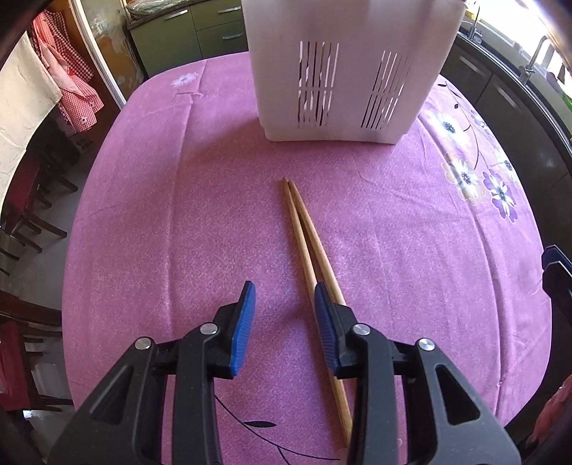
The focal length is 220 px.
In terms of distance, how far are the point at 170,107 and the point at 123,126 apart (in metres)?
0.077

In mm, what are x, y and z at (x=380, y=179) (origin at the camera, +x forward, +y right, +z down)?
(167, 80, -45)

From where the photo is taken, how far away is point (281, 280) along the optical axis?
0.140 meters

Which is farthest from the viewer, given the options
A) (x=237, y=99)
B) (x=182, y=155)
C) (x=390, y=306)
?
(x=237, y=99)

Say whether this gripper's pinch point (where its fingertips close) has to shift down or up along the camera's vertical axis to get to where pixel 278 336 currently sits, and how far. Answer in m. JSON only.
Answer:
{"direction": "down", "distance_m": 0.028}

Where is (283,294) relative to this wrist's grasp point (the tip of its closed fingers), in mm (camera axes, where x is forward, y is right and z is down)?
(6, 0, 3)

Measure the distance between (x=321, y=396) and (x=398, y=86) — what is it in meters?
0.219

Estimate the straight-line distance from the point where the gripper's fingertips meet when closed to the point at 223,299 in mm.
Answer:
40

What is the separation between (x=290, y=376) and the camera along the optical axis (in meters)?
0.117

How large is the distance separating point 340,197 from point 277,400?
150 millimetres

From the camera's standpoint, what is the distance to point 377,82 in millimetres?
117

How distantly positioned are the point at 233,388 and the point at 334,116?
0.209 meters

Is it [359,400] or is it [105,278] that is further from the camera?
[105,278]

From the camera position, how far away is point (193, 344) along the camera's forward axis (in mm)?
68

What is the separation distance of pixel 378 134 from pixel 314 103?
6.9cm

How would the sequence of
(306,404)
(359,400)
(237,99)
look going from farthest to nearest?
(237,99) → (306,404) → (359,400)

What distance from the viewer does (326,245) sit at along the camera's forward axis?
148 millimetres

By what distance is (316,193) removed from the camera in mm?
162

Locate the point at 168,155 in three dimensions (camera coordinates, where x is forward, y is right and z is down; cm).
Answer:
(18.3, -11.2, -7.6)

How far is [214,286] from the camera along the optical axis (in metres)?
0.139

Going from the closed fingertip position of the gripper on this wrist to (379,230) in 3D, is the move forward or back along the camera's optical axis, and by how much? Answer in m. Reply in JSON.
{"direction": "forward", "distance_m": 0.020}

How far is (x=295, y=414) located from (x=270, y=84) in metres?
0.217

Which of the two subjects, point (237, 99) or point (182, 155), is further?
point (237, 99)

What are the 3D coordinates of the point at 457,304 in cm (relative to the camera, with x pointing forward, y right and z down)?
(12.6, 13.6, 5.5)

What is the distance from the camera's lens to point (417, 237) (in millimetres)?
148

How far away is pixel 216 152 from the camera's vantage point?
181 mm

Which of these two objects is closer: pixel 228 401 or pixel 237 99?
pixel 228 401
